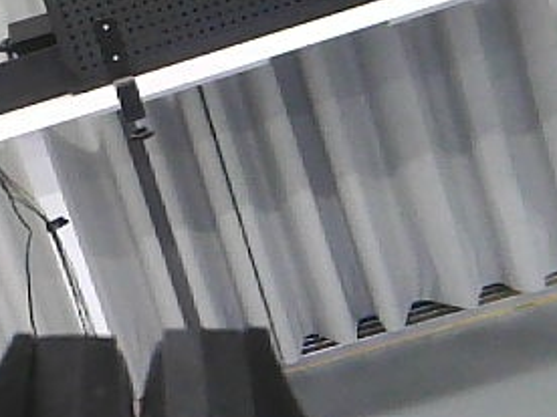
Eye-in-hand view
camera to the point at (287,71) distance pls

2.11 m, roughly.

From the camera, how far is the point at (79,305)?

Its depth is about 1.68 m.

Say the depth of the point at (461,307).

Somewhere near 2.29 m.

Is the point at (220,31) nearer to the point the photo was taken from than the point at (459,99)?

Yes

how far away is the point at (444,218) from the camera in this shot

About 2.22 m.

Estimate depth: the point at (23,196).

Maybe 2.11 m.

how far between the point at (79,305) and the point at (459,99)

Around 0.96 m, point to point.

